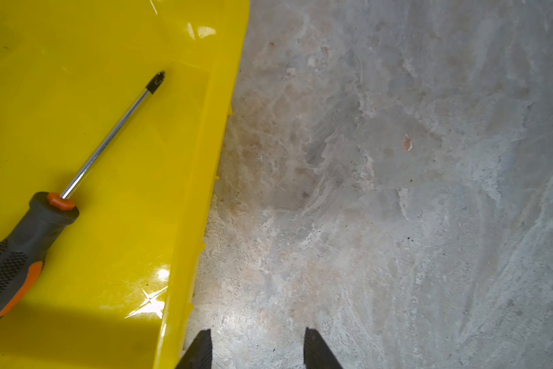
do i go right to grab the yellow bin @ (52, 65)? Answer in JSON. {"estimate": false}
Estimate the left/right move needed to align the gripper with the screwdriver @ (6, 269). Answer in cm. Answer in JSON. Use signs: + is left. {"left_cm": 16.4}
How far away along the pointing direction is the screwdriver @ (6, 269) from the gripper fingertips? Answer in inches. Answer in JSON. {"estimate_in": 1.8}
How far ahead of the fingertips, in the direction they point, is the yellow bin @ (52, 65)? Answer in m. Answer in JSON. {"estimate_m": 0.105}
